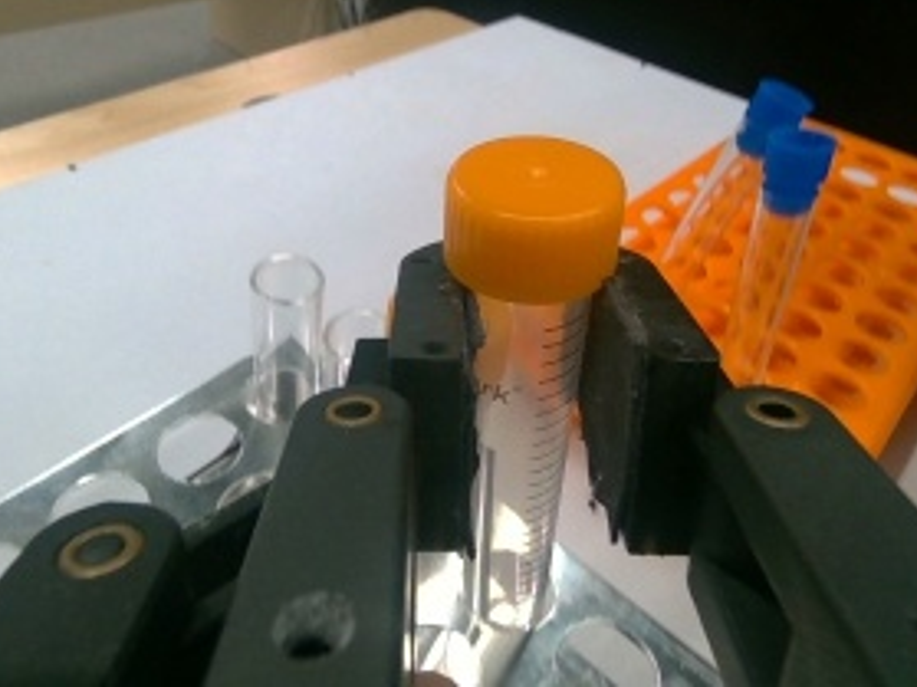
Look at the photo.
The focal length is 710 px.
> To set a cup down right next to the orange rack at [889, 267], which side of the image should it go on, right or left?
right
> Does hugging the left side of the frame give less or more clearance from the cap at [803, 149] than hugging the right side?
more
